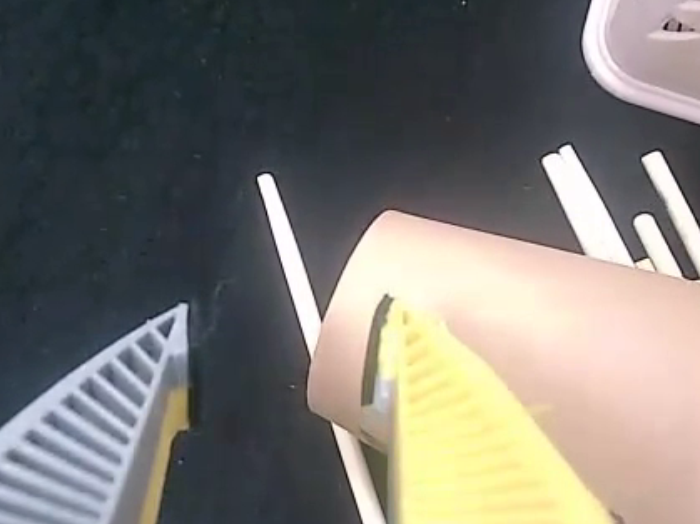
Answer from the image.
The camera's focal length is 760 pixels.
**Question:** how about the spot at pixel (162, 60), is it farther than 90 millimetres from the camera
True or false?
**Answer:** True

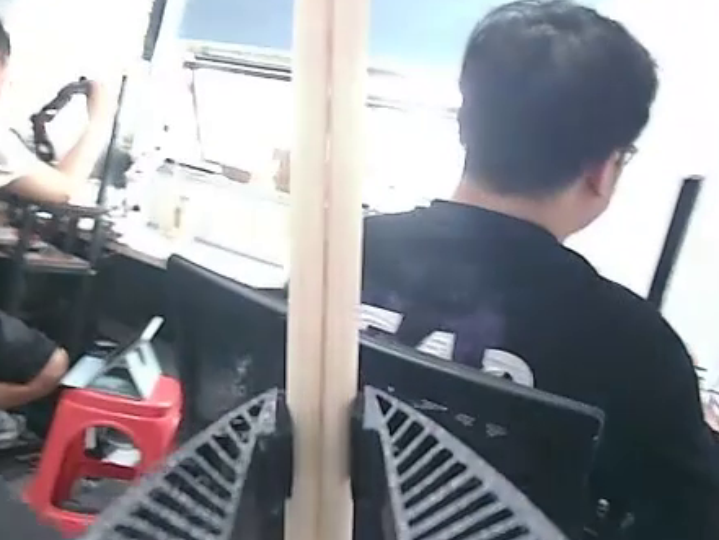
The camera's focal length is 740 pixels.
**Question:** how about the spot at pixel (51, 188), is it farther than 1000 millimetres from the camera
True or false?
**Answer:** True

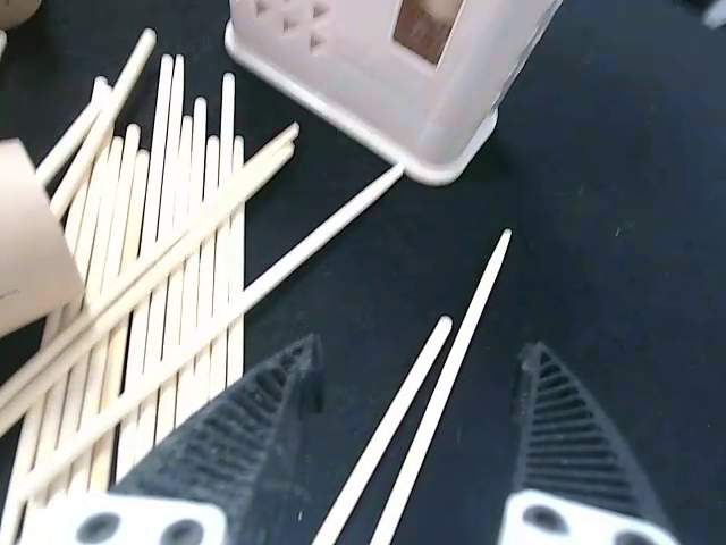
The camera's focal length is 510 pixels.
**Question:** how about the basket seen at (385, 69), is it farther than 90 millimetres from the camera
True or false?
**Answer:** True

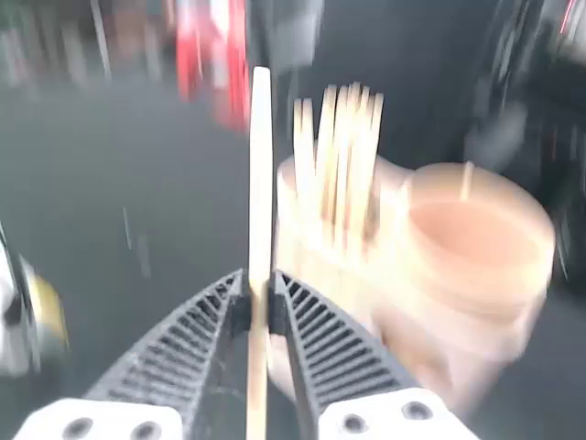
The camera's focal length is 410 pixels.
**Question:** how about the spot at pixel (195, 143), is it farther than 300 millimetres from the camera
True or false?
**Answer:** True

